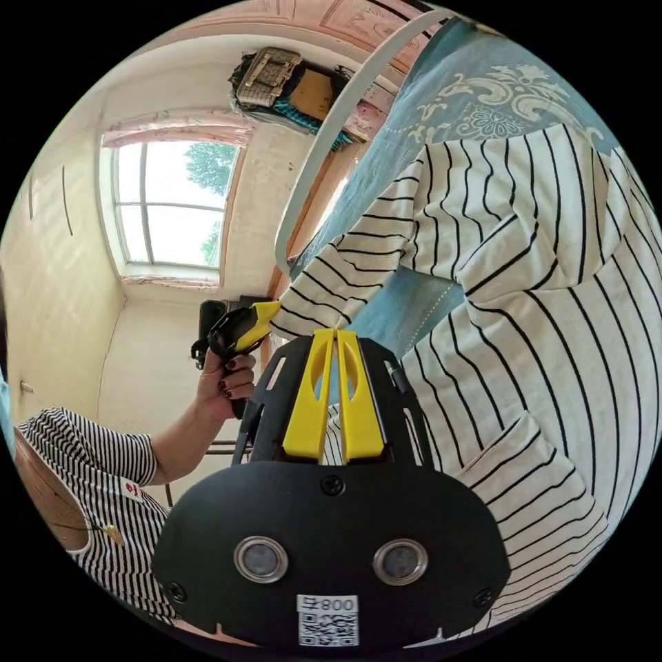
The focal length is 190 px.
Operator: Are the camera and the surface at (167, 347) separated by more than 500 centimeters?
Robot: No.
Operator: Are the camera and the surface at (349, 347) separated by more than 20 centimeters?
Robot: No.
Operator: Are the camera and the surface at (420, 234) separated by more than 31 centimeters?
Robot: No.
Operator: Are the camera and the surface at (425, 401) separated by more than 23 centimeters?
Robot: No.
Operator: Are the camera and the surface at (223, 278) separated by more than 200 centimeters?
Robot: Yes.
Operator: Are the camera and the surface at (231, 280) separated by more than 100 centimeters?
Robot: Yes.
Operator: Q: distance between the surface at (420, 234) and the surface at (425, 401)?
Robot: 16 centimeters.
